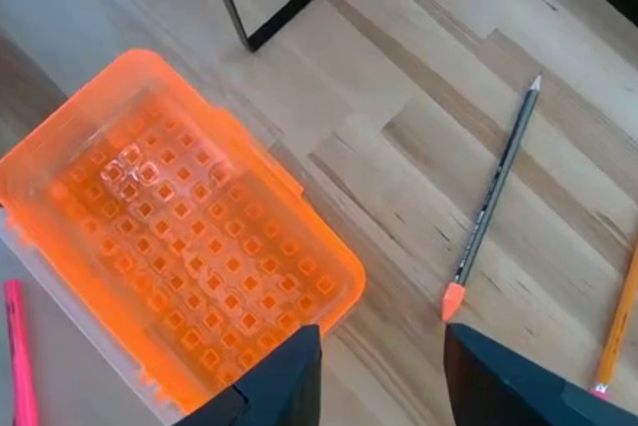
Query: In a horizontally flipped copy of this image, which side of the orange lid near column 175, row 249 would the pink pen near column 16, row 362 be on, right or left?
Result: right
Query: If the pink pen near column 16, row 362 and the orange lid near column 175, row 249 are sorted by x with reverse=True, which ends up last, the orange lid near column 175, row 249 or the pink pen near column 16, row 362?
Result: the pink pen
